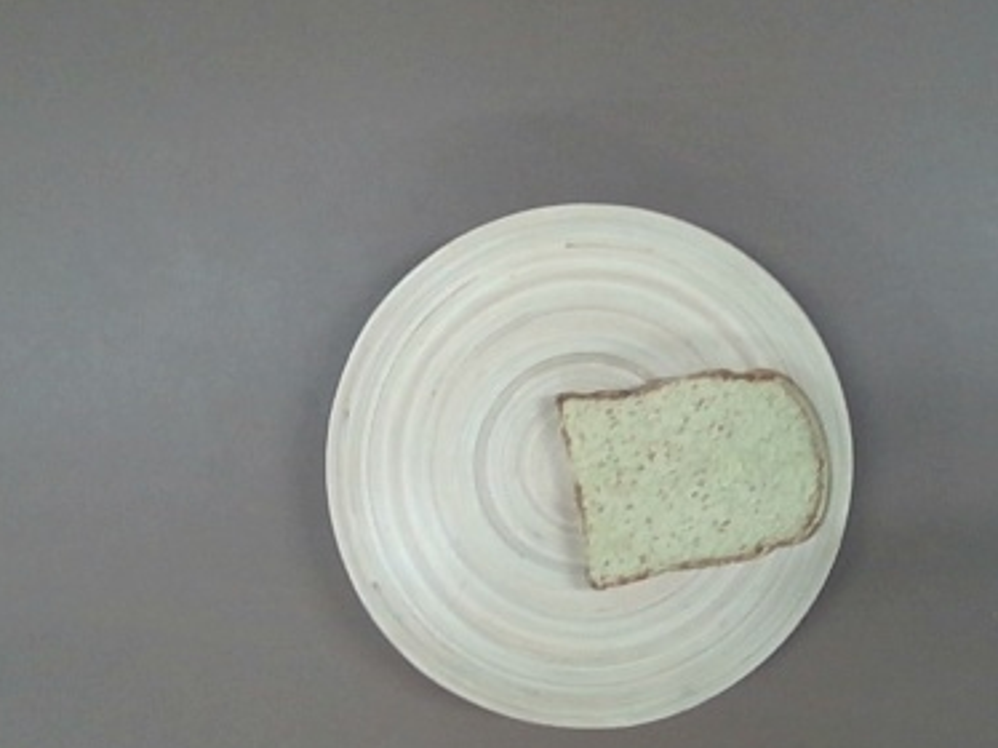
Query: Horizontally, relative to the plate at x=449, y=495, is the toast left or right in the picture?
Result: right
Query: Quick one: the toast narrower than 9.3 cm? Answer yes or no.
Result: No
